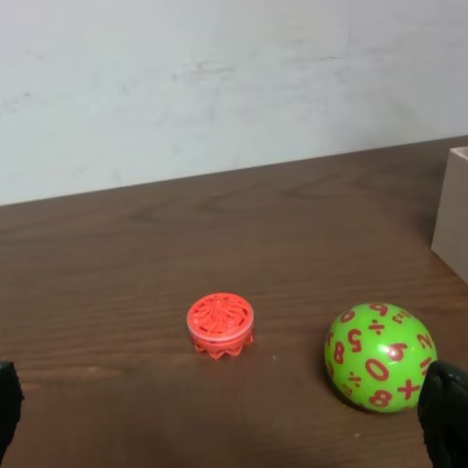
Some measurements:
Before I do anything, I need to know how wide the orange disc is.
1.9in.
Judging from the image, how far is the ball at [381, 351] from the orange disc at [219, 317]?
4.9in.
